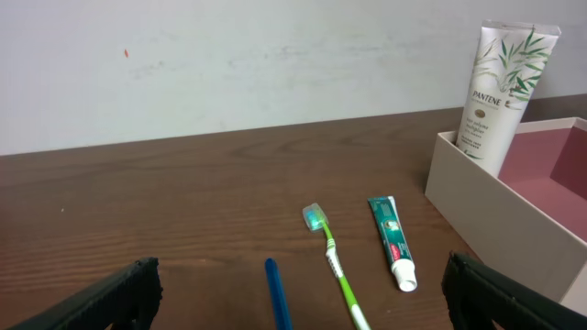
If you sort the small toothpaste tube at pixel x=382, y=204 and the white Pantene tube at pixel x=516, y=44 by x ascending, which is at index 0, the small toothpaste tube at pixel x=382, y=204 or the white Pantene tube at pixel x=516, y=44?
The small toothpaste tube.
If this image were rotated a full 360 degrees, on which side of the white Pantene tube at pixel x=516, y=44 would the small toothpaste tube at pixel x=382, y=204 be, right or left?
Left.
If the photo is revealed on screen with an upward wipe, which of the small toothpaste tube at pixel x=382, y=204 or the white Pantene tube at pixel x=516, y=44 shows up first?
The small toothpaste tube.
